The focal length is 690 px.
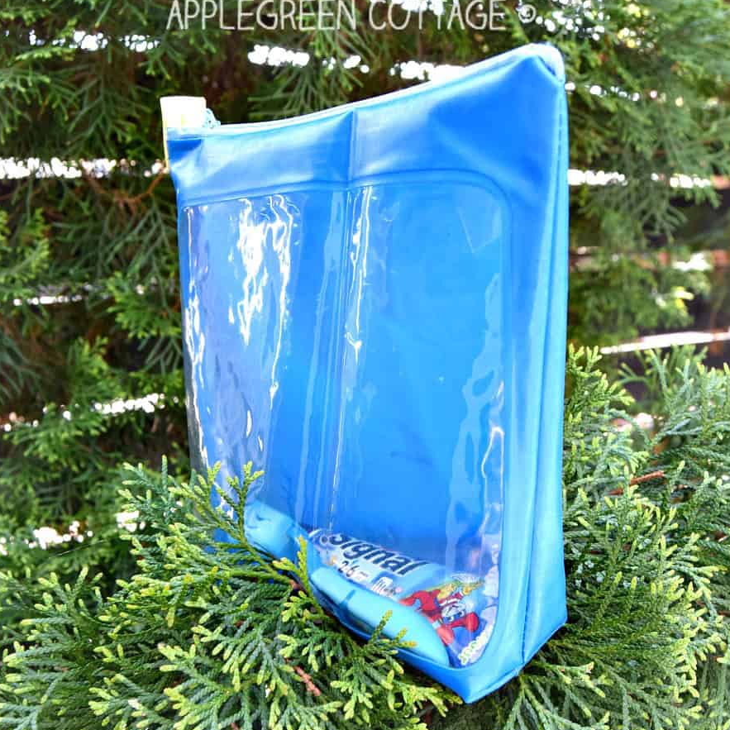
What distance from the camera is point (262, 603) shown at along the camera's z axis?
0.38 m

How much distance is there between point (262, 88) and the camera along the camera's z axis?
0.92m

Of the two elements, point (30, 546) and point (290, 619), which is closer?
point (290, 619)

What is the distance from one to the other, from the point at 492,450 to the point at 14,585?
0.36 metres

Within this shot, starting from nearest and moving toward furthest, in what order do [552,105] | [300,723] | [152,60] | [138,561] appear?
[552,105]
[300,723]
[138,561]
[152,60]

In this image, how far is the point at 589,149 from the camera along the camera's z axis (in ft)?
3.28

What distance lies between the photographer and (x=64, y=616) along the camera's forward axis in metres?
0.41

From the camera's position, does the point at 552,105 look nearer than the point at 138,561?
Yes

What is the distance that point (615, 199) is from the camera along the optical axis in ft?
3.58

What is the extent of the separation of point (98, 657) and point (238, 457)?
0.46 feet

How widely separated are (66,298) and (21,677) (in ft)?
2.27

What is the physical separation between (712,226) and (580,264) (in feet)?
1.47

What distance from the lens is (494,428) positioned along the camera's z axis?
1.03ft

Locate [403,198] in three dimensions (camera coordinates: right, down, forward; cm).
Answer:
(2, -8, 33)

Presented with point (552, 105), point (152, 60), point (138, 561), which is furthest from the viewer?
point (152, 60)

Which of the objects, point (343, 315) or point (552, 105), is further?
point (343, 315)

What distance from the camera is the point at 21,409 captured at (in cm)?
97

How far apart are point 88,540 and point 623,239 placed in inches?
36.0

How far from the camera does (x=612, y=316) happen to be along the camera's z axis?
46.6 inches

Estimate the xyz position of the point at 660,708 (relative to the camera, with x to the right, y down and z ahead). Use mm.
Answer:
(169, 196, 395)

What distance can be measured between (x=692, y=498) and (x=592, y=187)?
2.50 ft

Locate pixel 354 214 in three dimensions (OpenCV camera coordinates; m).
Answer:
(-0.01, -0.08, 0.36)

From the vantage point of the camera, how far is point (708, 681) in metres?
0.44
